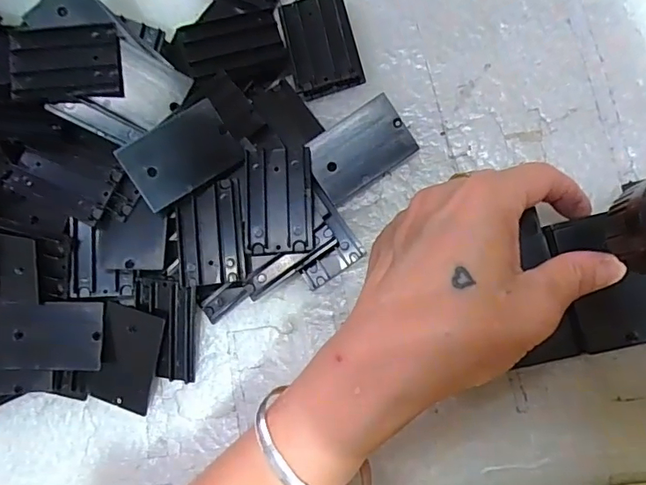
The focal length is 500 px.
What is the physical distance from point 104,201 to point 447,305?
183 millimetres

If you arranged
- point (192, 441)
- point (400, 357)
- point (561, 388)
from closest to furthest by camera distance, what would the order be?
point (400, 357) < point (561, 388) < point (192, 441)

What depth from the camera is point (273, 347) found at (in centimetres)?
26.6

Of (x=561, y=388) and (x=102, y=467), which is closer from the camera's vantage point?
(x=561, y=388)

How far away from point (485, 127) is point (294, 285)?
133 mm

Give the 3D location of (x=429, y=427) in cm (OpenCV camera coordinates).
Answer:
(5.3, 9.2, 24.6)

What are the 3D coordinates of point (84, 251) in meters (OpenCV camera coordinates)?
(-0.129, 0.005, 0.266)

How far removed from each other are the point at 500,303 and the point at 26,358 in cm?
23.9

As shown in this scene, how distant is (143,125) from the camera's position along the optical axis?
26.5cm

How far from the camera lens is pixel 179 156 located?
255 millimetres

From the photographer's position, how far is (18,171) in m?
0.261

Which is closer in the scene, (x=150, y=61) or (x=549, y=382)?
(x=549, y=382)

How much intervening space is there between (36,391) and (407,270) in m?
0.224

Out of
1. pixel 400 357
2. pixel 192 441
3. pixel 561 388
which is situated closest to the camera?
pixel 400 357

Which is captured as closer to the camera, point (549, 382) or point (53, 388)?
point (549, 382)

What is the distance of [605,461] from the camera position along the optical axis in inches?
9.16

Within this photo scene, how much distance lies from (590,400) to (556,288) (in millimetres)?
84

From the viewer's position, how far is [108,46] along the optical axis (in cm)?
25.3

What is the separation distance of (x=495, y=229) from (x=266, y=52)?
170mm

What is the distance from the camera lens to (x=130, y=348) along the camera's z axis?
0.271 metres

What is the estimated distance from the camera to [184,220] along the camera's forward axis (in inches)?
10.27

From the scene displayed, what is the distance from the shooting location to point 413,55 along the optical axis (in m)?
0.278

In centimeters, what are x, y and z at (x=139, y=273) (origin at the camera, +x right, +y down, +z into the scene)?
(-10.0, 1.7, 26.8)
